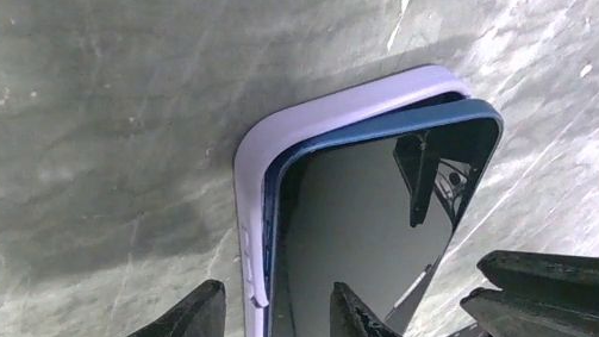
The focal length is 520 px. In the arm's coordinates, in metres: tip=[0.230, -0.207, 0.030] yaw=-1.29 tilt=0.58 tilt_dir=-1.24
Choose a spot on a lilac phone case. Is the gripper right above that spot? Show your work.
Lilac phone case: at (251, 167)
Where the gripper would land: (254, 261)
Offset right in the image ~ 0.003 m
Offset up in the image ~ 0.035 m
Image right, in the arm's axes = (cos(yaw), sin(yaw)) = (cos(-1.29), sin(-1.29)) = (0.277, -0.961)
Image up, in the arm's axes = (-sin(yaw), cos(yaw)) = (0.961, 0.277)
Move = offset right * image right + offset up * image up = 0.003 * (0.277, -0.961) + 0.035 * (0.961, 0.277) = (0.034, 0.007) m
Goal = tip + move = (0.230, -0.207) + (0.034, 0.007) = (0.264, -0.200) m
Distance to move = sqrt(0.034**2 + 0.007**2) = 0.035 m
Lined up (within 0.02 m)? 0.035 >= 0.02, so no
